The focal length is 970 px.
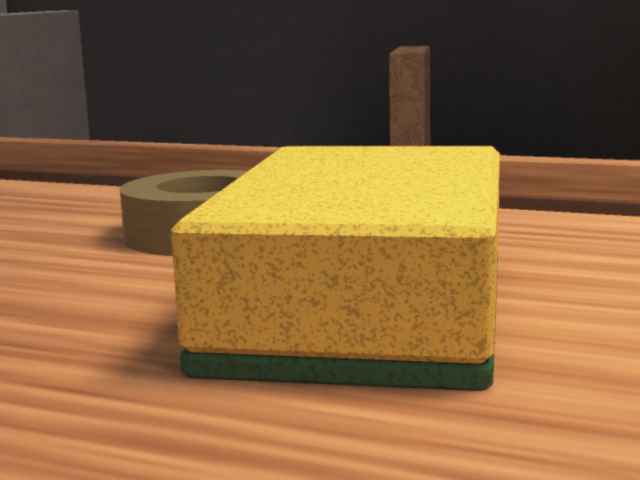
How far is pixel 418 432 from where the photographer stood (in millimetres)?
191

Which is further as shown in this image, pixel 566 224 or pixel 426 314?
pixel 566 224

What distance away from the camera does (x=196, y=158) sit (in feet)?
1.999

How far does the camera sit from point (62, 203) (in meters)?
0.416

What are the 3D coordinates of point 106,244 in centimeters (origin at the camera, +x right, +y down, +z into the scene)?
(-7.6, 0.2, 34.4)

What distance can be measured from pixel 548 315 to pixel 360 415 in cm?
7.9

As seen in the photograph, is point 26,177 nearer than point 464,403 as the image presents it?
No

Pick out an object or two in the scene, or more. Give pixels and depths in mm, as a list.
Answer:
- sponge (345, 270): 207 mm

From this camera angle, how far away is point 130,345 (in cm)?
24.3

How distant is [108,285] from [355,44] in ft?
10.869

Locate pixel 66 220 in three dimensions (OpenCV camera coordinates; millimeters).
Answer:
(-100, -8, 384)

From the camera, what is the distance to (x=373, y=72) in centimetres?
351.6

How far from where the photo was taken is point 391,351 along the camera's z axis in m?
0.210

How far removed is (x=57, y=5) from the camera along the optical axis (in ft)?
13.413

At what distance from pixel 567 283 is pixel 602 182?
248mm

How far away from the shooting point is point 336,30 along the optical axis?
3.542 metres

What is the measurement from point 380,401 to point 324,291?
26mm

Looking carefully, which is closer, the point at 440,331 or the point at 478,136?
the point at 440,331
